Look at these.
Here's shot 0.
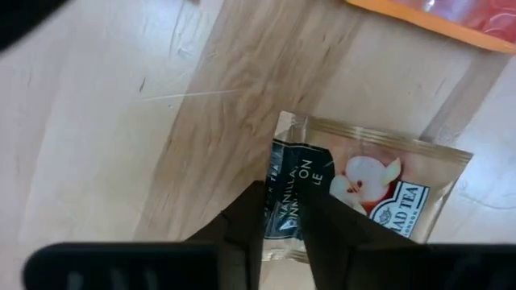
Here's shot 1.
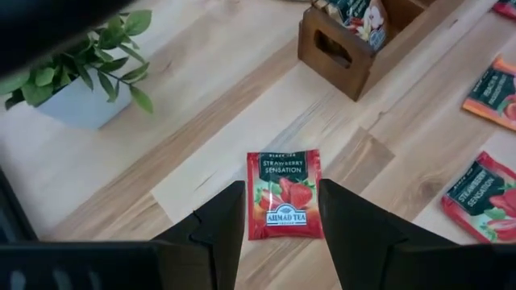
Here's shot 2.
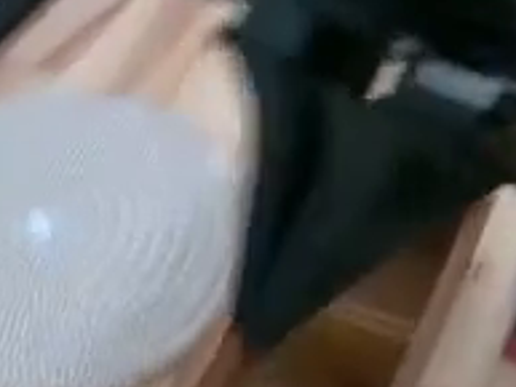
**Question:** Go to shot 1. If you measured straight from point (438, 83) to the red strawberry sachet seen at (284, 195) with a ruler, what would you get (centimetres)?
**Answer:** 18.2 centimeters

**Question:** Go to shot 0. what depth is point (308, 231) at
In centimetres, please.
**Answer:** 8.7 centimeters

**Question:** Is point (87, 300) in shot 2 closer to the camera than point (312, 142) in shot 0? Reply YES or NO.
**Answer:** NO

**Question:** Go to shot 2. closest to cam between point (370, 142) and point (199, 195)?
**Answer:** Point (370, 142)

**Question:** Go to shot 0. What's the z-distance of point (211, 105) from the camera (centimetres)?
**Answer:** 8.6 centimeters

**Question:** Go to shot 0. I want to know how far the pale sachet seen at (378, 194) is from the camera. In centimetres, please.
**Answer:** 9.4 centimeters

